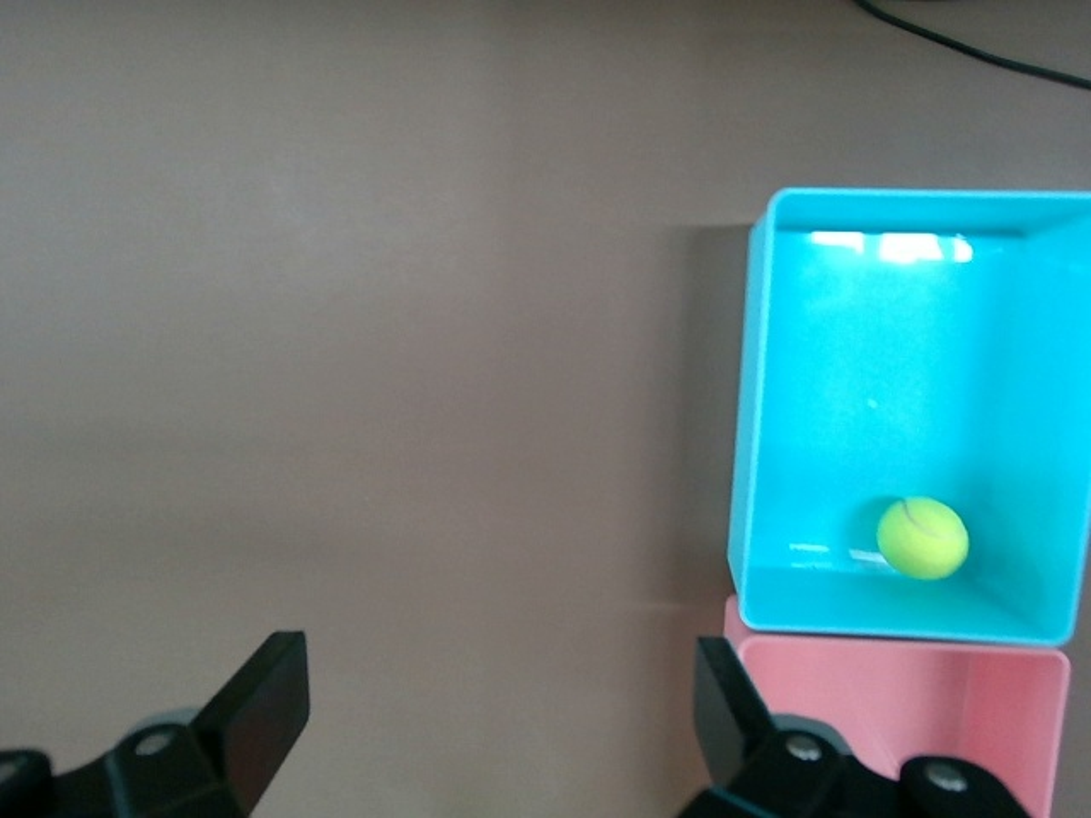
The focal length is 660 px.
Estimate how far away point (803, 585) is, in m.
0.555
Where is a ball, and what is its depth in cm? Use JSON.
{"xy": [923, 537], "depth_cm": 53.2}
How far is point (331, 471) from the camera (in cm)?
60.1
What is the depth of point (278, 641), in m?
0.143
